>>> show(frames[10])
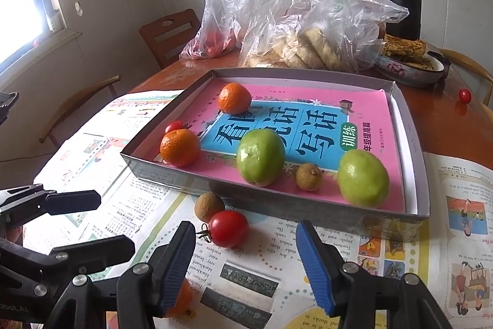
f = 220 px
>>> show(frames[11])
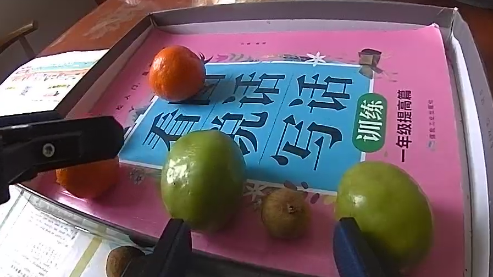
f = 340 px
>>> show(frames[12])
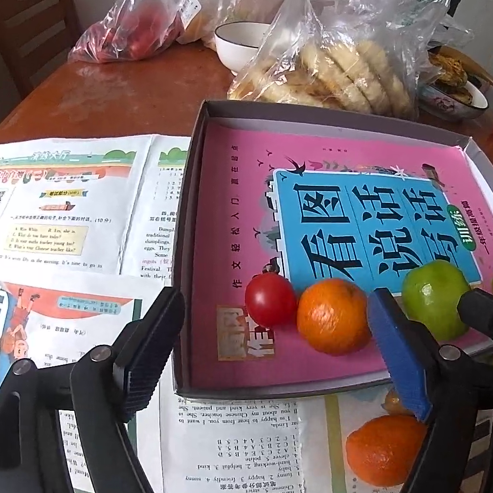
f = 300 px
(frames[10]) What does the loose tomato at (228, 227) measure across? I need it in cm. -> 3.1 cm wide.
